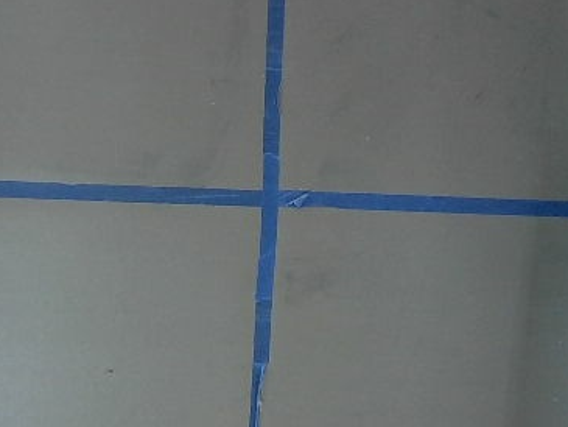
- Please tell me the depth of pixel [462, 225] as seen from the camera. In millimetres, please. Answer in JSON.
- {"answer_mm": 455}
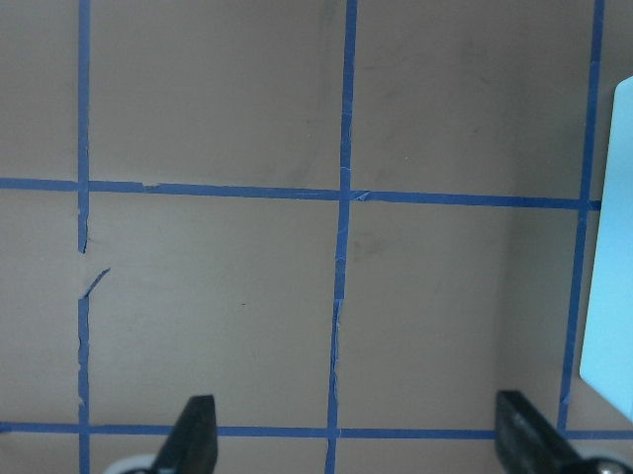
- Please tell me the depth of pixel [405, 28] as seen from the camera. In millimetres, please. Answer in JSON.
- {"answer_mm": 427}
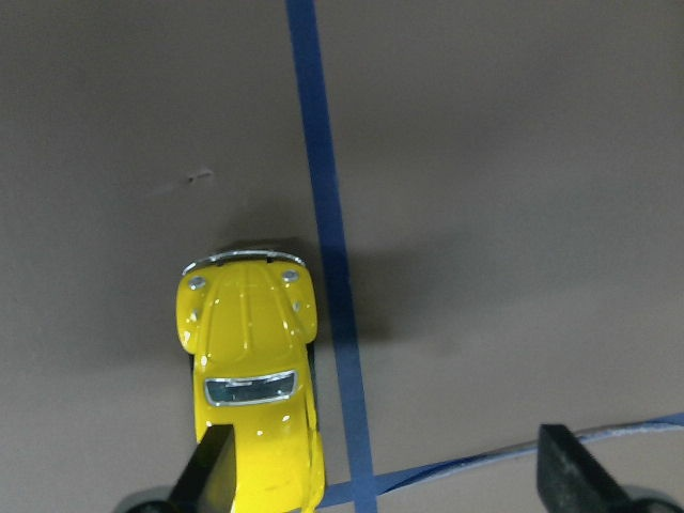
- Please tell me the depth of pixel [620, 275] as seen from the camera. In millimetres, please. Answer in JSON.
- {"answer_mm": 211}
